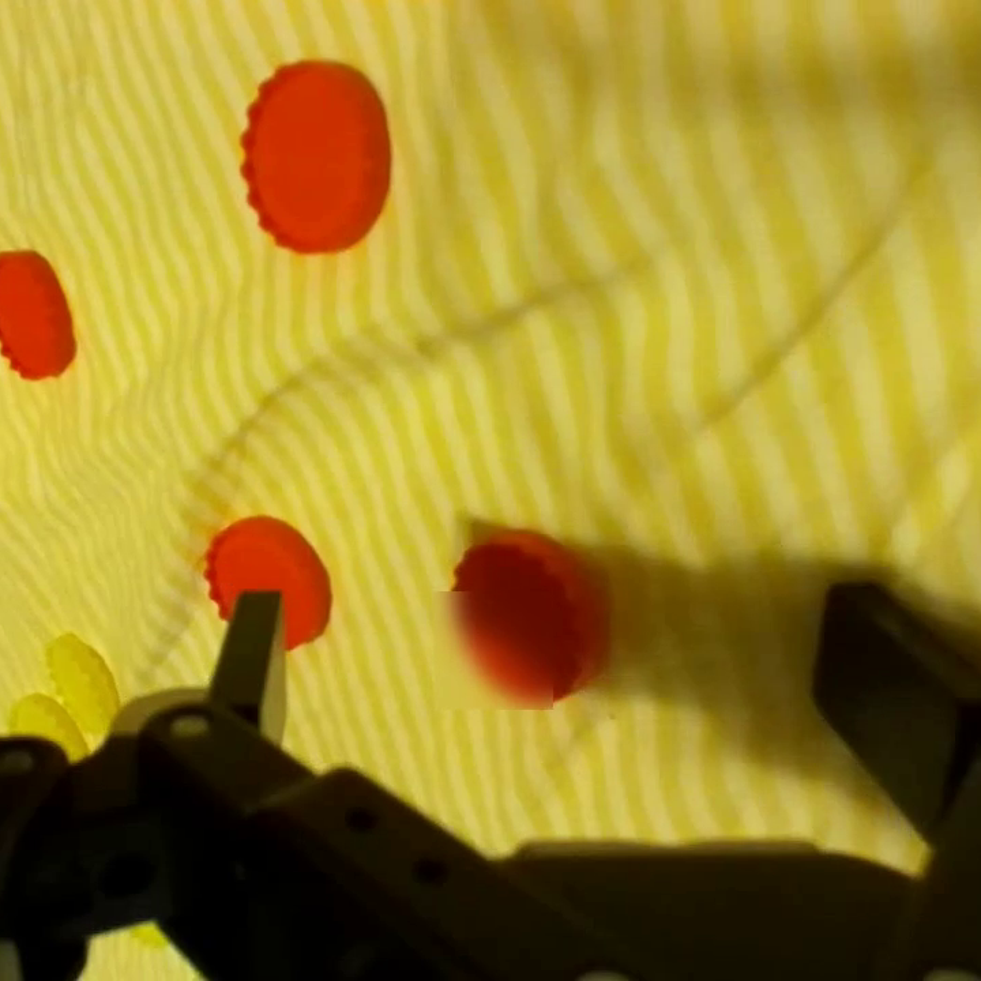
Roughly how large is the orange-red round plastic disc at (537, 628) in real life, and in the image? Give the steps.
Physical size ≈ 3.2 cm
Endpoints: (493, 532), (568, 695)
Apparent size = √((568 − 493)² + (695 − 532)²) = 179 px
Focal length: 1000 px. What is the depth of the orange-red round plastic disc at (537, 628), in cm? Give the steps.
Distance = focal length × physical size ÷ apparent size = 1000 × 3.2 ÷ 179 = 17.9 cm
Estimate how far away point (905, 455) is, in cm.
13.2
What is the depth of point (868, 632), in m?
0.141
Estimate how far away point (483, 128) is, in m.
0.158
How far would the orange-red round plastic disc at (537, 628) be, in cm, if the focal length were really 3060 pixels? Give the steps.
Distance = focal length × physical size ÷ apparent size = 3060 × 3.2 ÷ 179 = 54.7 cm
